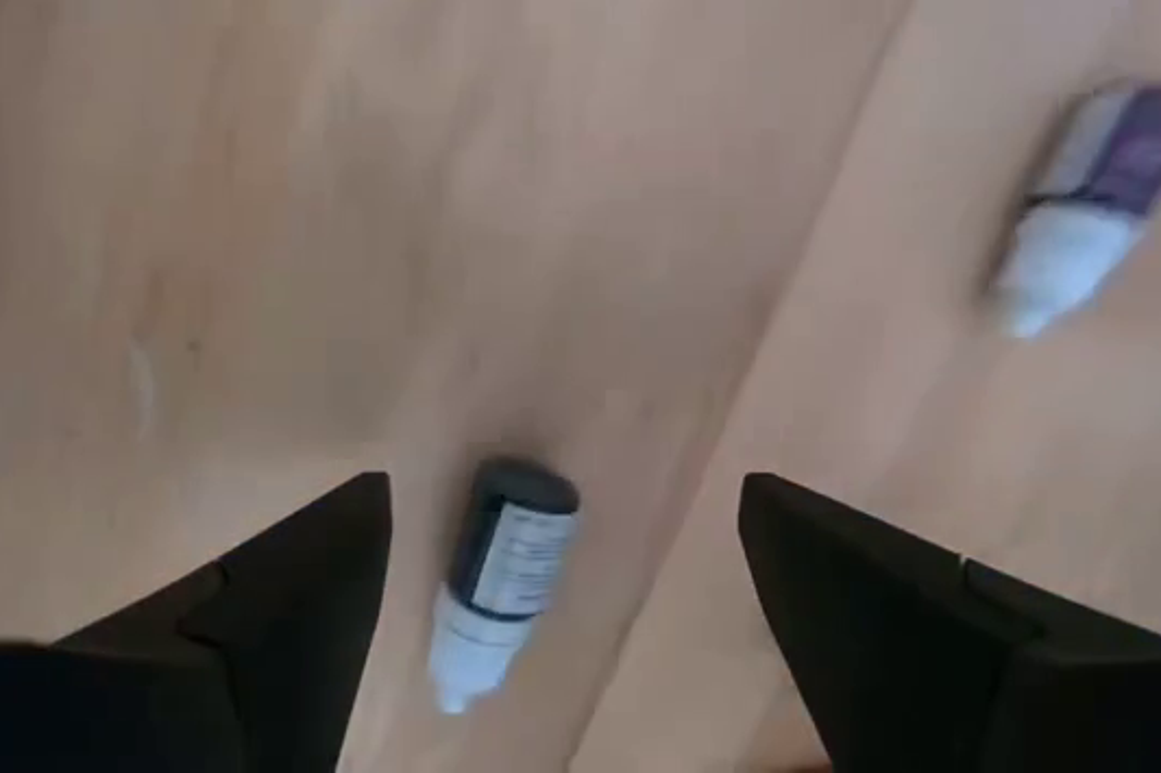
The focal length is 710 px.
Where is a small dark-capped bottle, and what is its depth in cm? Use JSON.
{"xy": [506, 578], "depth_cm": 12.4}
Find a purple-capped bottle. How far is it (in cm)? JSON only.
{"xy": [1072, 207], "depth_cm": 13.3}
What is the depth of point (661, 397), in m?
0.139
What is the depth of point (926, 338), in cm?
15.4
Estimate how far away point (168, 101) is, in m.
0.099
